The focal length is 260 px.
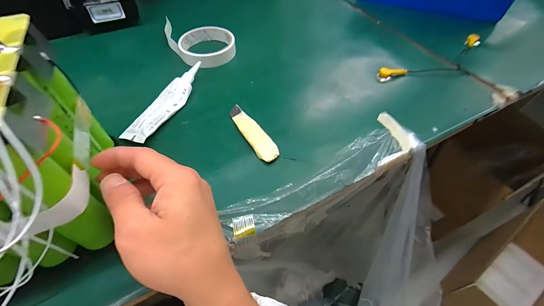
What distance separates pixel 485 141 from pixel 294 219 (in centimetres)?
86.6

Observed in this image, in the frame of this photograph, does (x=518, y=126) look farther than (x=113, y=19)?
Yes

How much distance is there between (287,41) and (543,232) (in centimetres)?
102.7

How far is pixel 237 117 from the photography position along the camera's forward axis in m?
0.326

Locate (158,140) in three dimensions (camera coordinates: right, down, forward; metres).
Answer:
(-0.136, -0.015, 0.307)

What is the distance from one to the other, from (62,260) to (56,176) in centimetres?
9.2

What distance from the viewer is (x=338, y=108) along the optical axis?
20.91 inches

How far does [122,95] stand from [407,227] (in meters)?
0.552

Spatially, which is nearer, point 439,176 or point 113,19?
point 113,19

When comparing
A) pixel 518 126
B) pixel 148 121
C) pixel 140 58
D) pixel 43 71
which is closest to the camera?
pixel 43 71

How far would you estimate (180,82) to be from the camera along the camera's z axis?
0.345m

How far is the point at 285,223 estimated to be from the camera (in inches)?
10.03

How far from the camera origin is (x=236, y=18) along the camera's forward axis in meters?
0.569

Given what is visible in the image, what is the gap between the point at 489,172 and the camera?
77.3cm

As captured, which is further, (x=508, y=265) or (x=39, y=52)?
(x=508, y=265)

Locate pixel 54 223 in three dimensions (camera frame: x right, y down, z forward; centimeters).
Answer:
(-14.6, 4.7, 17.2)

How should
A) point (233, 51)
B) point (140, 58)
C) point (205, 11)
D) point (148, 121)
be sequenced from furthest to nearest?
1. point (205, 11)
2. point (140, 58)
3. point (233, 51)
4. point (148, 121)

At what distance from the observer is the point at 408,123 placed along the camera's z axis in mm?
415

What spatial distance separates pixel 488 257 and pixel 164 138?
2.572ft

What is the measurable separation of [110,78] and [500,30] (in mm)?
876

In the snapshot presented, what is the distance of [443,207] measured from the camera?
81.1 centimetres

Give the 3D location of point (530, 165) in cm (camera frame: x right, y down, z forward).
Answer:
(76.9, 3.7, 76.2)

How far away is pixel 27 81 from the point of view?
6.79 inches
